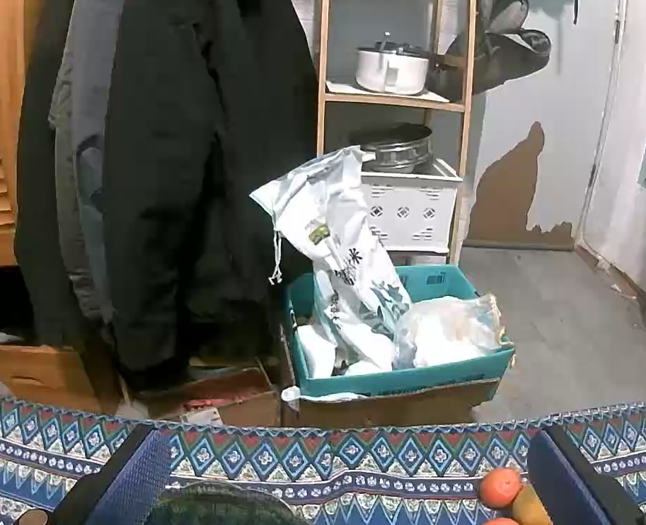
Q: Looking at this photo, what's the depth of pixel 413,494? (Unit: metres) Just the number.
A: 0.406
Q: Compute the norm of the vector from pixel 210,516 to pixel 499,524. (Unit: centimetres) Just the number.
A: 28.2
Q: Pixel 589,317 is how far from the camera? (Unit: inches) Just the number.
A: 53.8
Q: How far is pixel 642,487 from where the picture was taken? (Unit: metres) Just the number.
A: 0.389
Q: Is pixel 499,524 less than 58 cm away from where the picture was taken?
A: yep
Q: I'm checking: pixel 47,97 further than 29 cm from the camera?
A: yep
